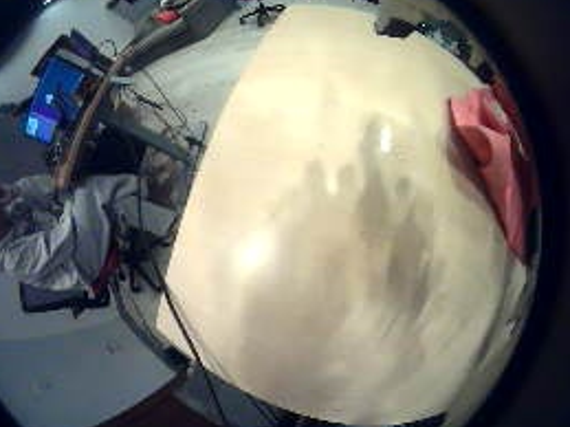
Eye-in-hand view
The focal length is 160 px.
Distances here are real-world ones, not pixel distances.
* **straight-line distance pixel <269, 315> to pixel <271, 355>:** 5 cm
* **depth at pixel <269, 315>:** 15 cm
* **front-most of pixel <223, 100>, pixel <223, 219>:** Pixel <223, 219>
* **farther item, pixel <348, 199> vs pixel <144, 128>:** Pixel <144, 128>
